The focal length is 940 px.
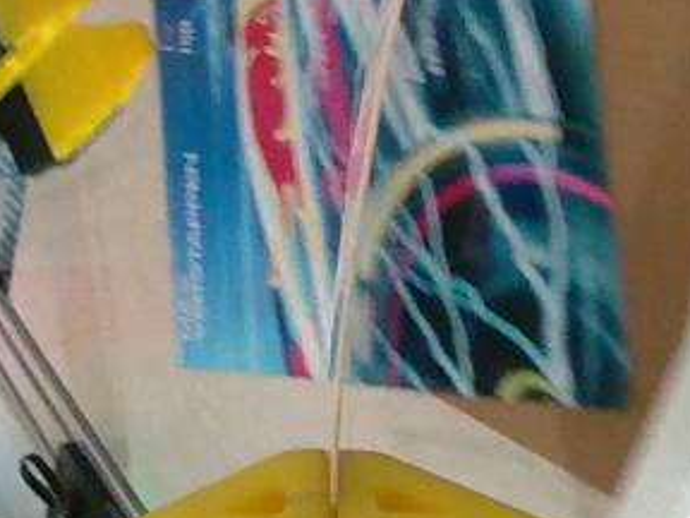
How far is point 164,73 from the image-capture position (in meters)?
0.529

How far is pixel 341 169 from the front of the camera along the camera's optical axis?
0.411 metres

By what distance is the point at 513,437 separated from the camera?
34.6 cm

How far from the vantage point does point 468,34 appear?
349mm

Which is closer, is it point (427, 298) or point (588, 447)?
point (588, 447)

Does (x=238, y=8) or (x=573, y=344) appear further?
(x=238, y=8)

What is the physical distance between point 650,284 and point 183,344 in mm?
295

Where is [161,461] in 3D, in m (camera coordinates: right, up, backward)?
(-0.105, -0.115, -0.551)

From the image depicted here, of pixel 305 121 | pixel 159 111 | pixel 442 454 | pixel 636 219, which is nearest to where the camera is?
pixel 636 219

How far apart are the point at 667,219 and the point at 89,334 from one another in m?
0.428

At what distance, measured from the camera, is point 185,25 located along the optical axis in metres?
0.510

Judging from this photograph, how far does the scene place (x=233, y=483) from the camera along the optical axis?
3.37 inches

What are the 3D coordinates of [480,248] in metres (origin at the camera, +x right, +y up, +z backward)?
(0.050, 0.005, -0.352)

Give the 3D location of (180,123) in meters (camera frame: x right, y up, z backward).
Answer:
(-0.091, 0.076, -0.517)

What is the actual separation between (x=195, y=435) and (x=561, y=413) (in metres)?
0.250

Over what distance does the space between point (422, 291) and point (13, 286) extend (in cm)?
46.1

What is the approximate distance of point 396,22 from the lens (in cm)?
37.7

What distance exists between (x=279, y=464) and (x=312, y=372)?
34.6 cm

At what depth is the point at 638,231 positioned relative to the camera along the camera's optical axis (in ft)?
0.985

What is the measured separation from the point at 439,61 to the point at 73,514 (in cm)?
41.4

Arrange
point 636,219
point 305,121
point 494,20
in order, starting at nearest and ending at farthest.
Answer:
point 636,219 → point 494,20 → point 305,121

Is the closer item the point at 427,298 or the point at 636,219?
the point at 636,219

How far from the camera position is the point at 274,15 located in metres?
0.444
